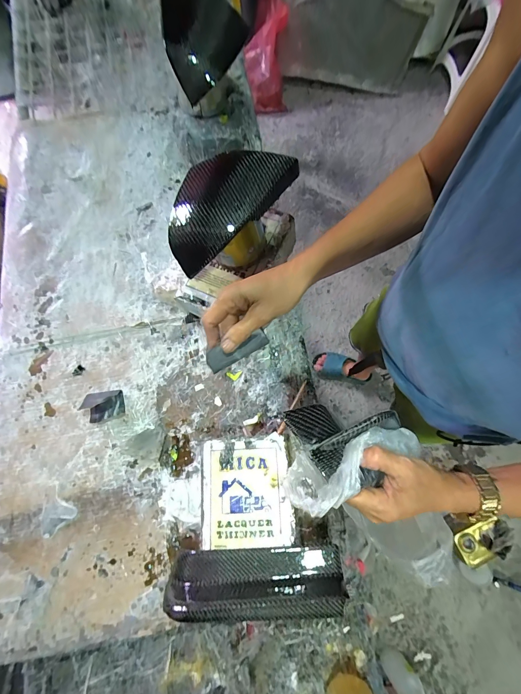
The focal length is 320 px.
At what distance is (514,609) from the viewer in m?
1.120

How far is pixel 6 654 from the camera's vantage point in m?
0.563

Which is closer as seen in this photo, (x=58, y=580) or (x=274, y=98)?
(x=58, y=580)

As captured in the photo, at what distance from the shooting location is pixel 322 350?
1.422 metres

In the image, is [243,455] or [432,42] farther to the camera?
[432,42]

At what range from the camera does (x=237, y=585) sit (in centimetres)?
47.3

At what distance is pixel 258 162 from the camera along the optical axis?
0.505m

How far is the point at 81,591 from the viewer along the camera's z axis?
58.5 centimetres

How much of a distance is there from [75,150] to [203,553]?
3.069ft

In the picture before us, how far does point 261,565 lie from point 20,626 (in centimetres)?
47.2

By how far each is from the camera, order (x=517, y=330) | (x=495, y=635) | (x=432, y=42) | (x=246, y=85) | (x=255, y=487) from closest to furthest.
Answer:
(x=517, y=330), (x=255, y=487), (x=246, y=85), (x=495, y=635), (x=432, y=42)

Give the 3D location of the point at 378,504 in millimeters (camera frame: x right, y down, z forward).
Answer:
(110, 147, 299)

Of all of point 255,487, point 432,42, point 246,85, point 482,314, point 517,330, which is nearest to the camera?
point 517,330

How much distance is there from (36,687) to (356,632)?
0.566 meters

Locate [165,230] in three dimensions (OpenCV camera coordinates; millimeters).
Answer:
(-224, -276, 760)

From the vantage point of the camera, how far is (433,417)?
1.733ft

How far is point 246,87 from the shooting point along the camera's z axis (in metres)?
0.816

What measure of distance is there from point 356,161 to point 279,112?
0.483 m

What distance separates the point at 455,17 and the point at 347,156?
2.469 feet

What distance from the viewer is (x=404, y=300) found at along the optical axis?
41.6 cm

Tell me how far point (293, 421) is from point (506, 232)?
9.49 inches

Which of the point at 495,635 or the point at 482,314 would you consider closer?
the point at 482,314

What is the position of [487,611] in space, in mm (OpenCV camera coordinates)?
(822, 956, 1164)
